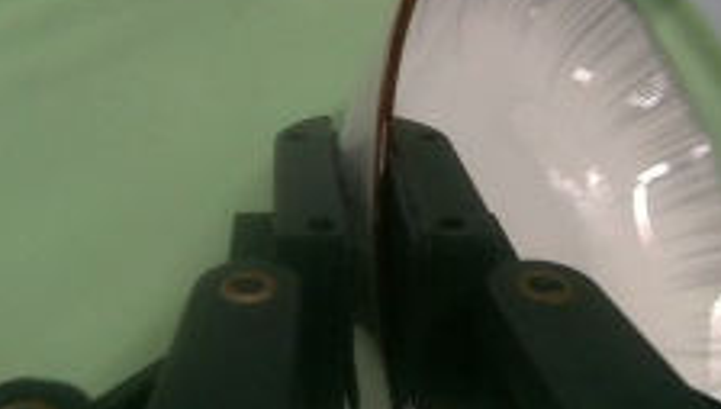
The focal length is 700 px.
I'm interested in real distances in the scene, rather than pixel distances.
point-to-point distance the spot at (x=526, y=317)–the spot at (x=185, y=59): 11.7 cm
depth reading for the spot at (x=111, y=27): 15.3 cm
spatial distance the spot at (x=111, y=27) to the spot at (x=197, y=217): 4.8 cm
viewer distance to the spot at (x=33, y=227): 13.2 cm
